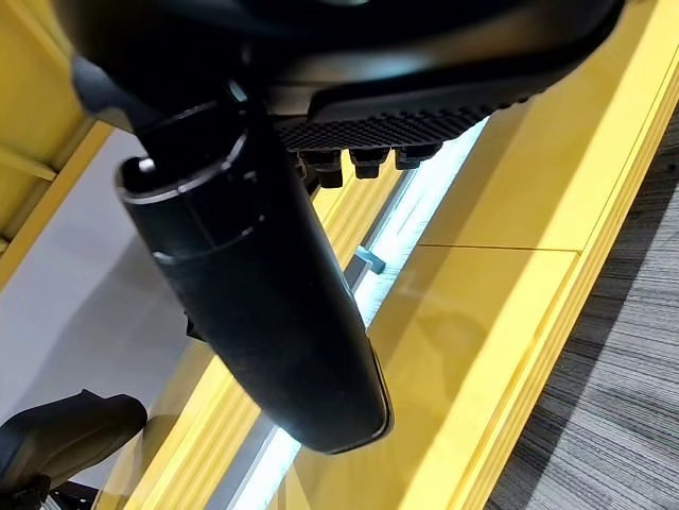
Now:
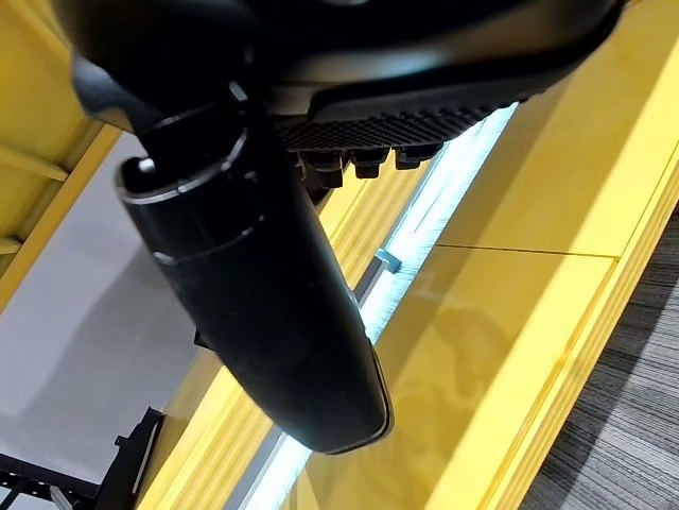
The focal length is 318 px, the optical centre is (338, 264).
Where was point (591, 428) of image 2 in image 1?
[561, 412]
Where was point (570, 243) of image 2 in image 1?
[538, 239]
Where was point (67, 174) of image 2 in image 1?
[55, 174]
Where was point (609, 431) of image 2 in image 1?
[578, 414]
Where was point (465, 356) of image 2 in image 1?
[444, 346]
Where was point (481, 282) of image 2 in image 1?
[459, 277]
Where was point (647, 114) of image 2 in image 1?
[608, 120]
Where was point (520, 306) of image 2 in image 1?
[494, 298]
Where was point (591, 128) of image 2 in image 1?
[558, 133]
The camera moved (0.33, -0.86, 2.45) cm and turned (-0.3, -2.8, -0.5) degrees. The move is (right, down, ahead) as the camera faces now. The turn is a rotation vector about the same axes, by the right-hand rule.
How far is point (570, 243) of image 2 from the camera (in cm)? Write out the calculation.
Match in image 1: (538, 239)
Lens distortion: small
With the camera's turn undone = (538, 239) rotated by (0.3, 2.8, 0.5) degrees = (561, 238)
Shift in x = 561 − 570 = -9 px, too small to triangulate
Depth ≈ 46.7 cm
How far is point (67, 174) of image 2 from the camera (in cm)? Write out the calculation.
Match in image 1: (55, 174)
Lens distortion: small
With the camera's turn undone = (55, 174) rotated by (0.3, 2.8, 0.5) degrees = (82, 174)
Shift in x = 82 − 67 = 15 px
Pixels from centre = 82 − 338 = -256 px
Depth = (focal length × move right − pixels from centre × move ahead) / shift = (318 × 0.33 − (-256) × 2.45) / 15 = (104.94 − (-627.2)) / 15 = 732.14 / 15 = 48.8 cm
